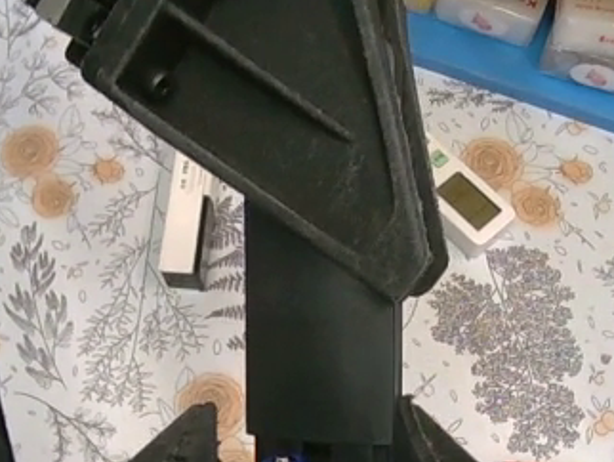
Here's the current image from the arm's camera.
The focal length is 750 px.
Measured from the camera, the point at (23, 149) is 0.505 m away.
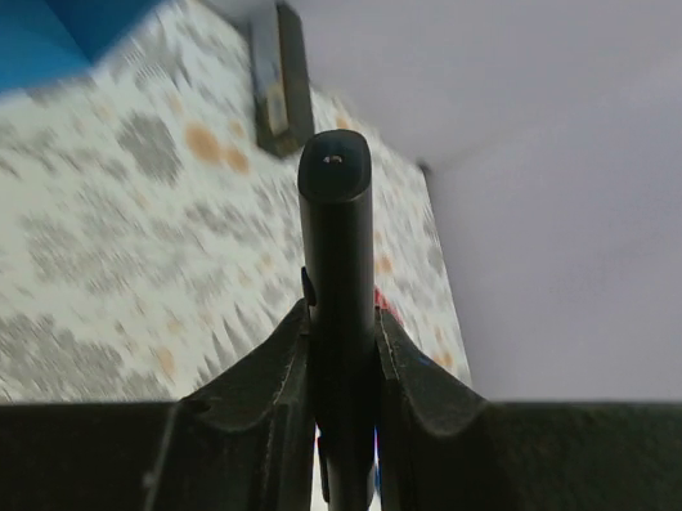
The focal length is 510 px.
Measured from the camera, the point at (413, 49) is 0.684 m away.
